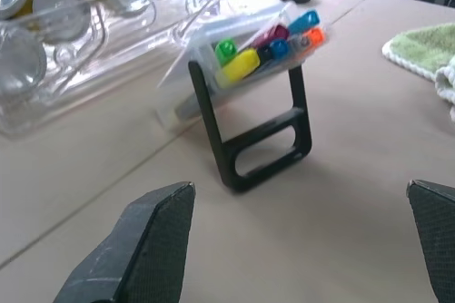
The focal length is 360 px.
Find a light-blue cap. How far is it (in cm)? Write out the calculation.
Position in the image: (304, 22)
Endpoints: (287, 30), (318, 15)
Apparent size = √((318 - 287)² + (30 - 15)²) = 34 px
True size ≈ 1.9 cm
Depth = focal length · true size / apparent size = 360 · 1.9 / 34 = 20.1 cm
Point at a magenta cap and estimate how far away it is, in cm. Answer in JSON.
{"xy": [274, 36], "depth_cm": 20.4}
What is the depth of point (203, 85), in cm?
22.2
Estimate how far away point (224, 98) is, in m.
0.234
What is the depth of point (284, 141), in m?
0.298
